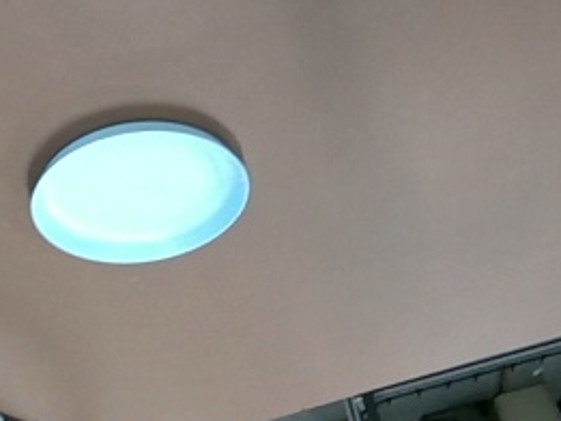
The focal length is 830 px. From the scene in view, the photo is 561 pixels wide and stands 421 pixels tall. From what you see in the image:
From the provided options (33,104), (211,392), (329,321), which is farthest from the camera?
(211,392)

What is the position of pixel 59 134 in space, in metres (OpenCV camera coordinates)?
(-0.175, -0.060, 0.659)

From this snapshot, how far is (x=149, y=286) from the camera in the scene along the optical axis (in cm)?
87.5

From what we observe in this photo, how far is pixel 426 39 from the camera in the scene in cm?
66.0

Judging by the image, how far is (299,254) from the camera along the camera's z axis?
34.89 inches

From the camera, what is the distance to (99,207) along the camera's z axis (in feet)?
2.427

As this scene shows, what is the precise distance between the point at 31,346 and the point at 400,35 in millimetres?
546

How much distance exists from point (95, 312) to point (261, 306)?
19.0 cm

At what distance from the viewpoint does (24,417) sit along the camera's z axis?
1077 millimetres

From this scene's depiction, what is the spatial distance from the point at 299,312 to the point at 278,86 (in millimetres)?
396

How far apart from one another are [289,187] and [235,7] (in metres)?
0.233

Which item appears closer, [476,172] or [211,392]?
[476,172]

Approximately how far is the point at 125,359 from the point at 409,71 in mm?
520

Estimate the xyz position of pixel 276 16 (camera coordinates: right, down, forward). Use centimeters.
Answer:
(-0.3, -14.1, 60.8)

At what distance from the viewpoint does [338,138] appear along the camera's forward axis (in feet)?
2.427

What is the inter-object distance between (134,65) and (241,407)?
0.707 m

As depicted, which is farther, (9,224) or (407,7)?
(9,224)

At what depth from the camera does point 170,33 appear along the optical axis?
1.968 ft

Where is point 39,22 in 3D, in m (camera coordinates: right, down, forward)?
(-0.163, -0.127, 0.566)

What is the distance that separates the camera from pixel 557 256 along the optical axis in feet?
3.364

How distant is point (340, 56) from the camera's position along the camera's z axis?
656mm

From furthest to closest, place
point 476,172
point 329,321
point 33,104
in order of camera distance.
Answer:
point 329,321 → point 476,172 → point 33,104

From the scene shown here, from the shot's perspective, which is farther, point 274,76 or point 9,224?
point 9,224
